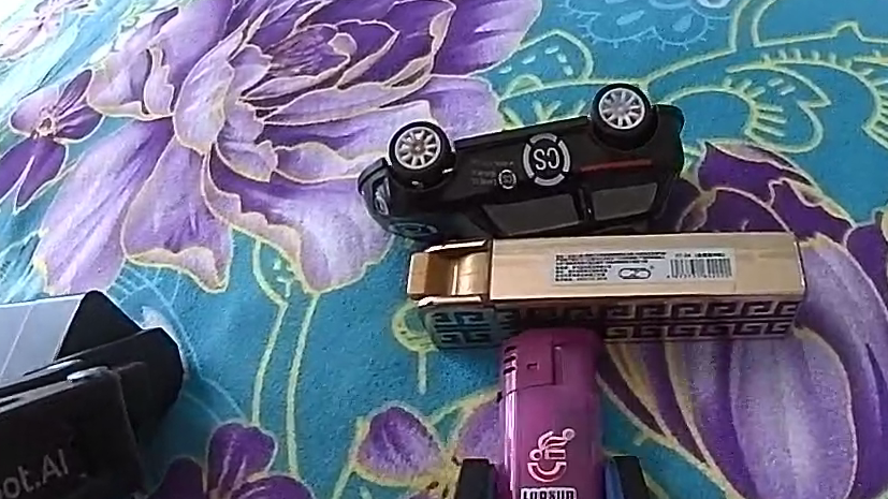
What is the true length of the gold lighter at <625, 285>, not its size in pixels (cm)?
8.0
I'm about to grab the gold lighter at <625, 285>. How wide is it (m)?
0.021
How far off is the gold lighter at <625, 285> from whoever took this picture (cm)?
12.7
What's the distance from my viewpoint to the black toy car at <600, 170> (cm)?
13.4
